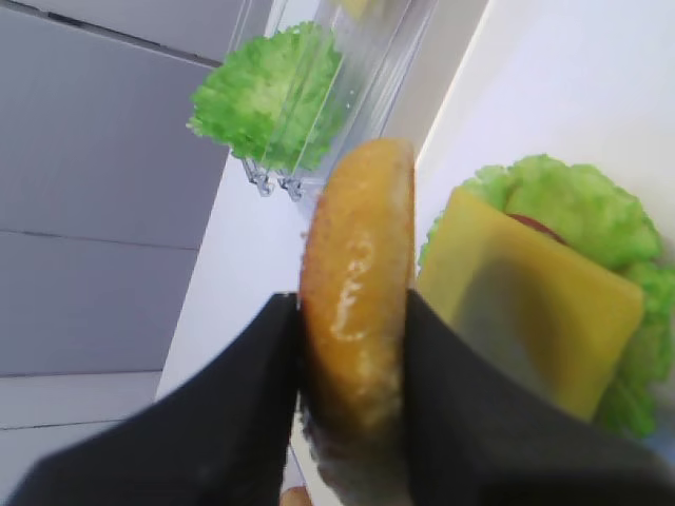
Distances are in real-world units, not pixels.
measured distance the spot at <467, 228> to the spot at <602, 90> - 79 mm
depth reading for the spot at <578, 88> - 217 mm
dist the spot at <117, 215> to the spot at <501, 96> - 813 mm
the spot at <112, 403> camera depth - 1123 mm
